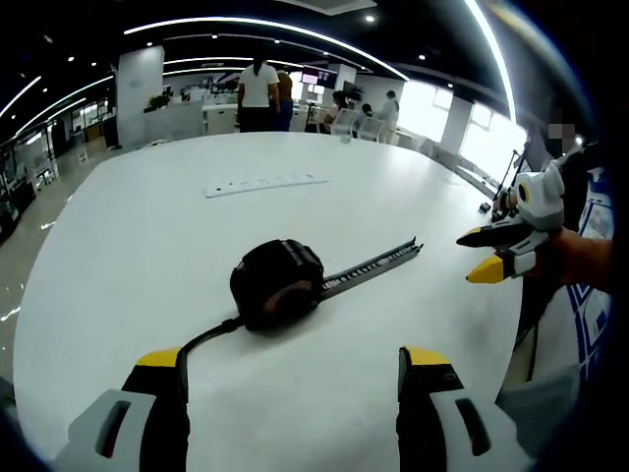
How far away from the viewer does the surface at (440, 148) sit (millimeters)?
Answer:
Around 3616 millimeters.
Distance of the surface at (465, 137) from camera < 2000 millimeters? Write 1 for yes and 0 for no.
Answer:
0
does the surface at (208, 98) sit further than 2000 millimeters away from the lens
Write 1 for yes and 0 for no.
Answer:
1
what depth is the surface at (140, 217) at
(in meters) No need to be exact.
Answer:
Around 0.30 meters.
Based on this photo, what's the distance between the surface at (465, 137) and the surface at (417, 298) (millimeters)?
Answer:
roughly 5138 millimeters
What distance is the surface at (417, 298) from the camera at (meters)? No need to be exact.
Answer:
0.26 meters from the camera.
